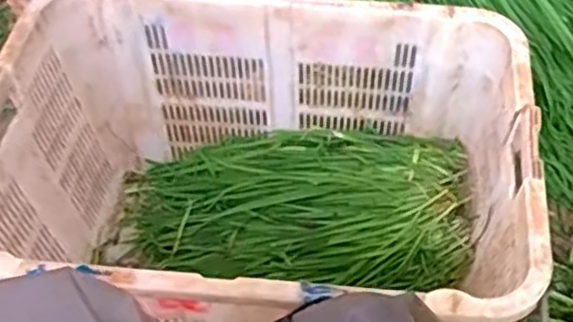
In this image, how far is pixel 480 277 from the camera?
90.4 centimetres

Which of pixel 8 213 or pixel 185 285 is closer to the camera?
pixel 185 285

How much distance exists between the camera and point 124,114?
1133 millimetres

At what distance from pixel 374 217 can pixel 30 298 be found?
72.4 cm

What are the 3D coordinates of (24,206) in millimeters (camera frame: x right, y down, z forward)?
(-347, 64, 928)

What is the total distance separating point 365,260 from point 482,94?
0.299 m

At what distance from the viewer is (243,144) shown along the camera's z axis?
1149mm

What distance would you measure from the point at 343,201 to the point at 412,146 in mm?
142

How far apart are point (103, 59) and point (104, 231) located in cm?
28.6

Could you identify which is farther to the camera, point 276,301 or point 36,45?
point 36,45

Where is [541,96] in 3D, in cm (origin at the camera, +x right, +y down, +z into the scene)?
(40.5, -10.1, 107.1)

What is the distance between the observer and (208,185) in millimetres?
1135

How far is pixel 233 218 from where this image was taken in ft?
3.565

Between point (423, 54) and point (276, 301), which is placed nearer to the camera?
point (276, 301)

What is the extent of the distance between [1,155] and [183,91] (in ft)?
1.020

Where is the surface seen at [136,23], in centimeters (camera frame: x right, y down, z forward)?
(-20.6, -18.8, 98.7)

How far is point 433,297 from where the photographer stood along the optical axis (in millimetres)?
654

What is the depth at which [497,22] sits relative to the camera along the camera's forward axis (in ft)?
2.985

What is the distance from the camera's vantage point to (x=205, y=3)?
96.8 centimetres

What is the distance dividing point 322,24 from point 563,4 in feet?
1.219

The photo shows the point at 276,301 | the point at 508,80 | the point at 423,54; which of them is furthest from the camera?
the point at 423,54

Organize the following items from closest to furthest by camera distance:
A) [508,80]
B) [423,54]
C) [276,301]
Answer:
[276,301] < [508,80] < [423,54]

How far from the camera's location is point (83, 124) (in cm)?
109.5
